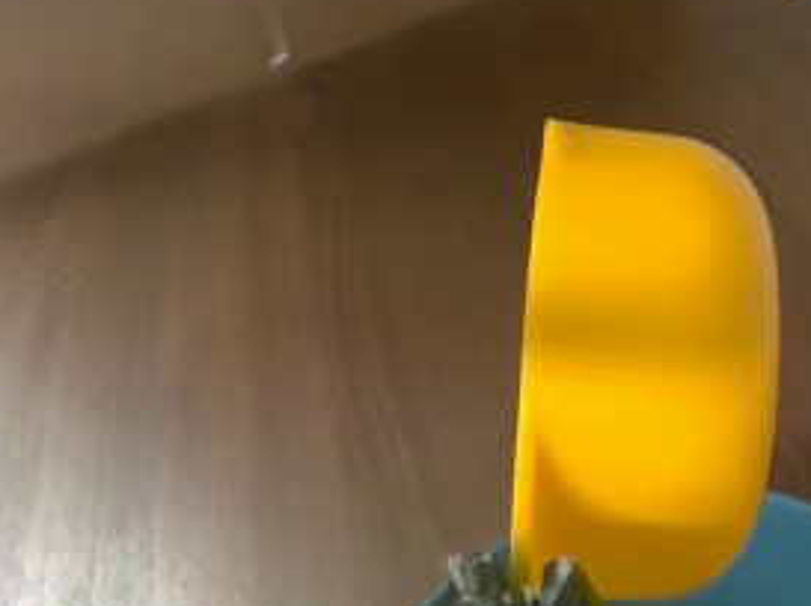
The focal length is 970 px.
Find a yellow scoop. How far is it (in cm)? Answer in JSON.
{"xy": [652, 319], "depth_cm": 10.9}
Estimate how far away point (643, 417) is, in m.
0.107
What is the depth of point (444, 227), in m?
0.632
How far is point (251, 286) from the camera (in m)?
0.637
